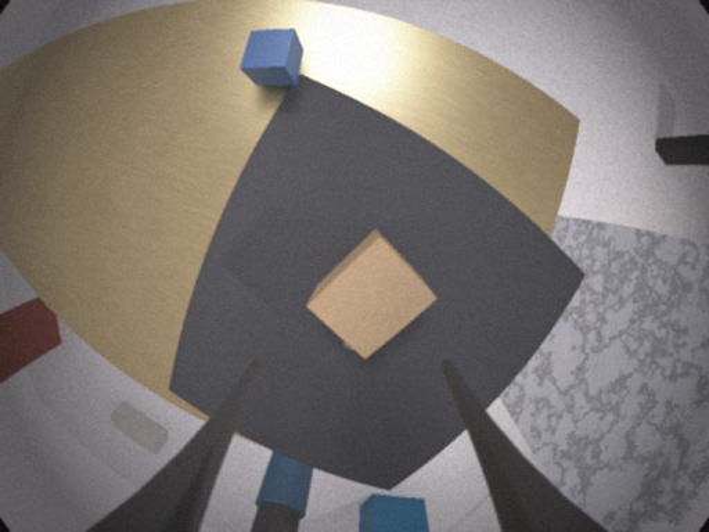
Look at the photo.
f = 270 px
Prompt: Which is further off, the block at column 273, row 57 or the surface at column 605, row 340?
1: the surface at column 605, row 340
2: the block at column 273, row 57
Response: 1

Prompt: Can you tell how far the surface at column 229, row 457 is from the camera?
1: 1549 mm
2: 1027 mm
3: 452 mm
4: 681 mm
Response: 1

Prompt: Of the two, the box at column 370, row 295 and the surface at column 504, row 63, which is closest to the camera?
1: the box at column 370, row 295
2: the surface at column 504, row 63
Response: 1

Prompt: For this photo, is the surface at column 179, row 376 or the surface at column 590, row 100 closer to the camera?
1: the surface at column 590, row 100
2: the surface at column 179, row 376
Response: 2

